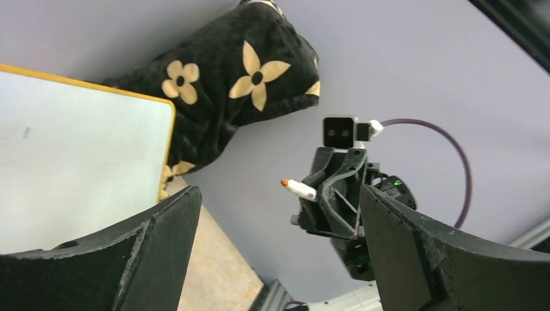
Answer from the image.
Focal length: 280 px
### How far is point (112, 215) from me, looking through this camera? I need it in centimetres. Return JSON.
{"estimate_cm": 39.9}

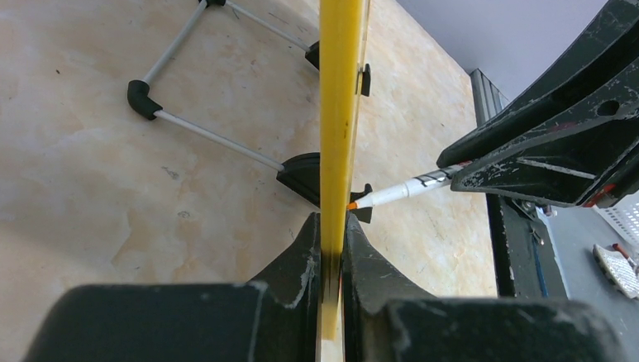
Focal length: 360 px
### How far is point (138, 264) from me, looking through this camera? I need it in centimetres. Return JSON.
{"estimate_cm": 17.0}

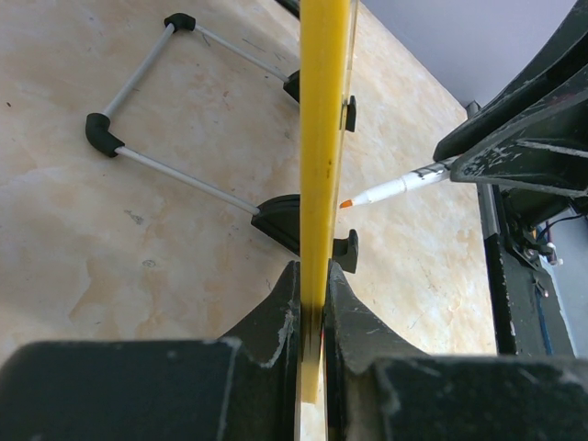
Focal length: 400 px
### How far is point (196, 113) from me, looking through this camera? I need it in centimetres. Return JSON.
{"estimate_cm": 27.0}

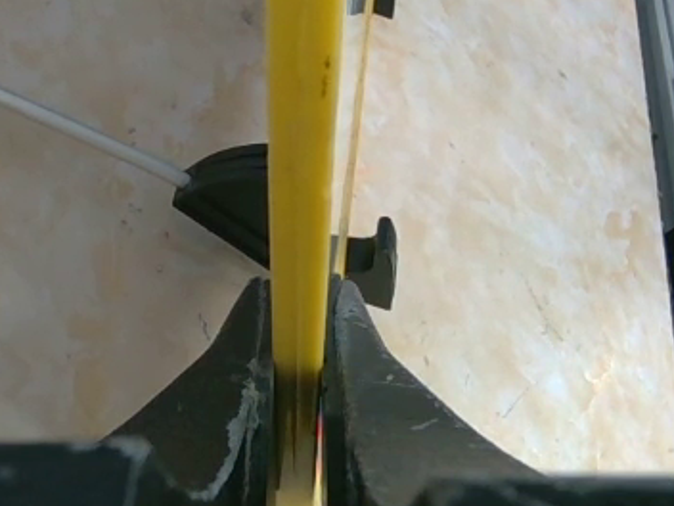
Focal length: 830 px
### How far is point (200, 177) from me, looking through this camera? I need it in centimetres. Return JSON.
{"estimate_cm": 23.1}

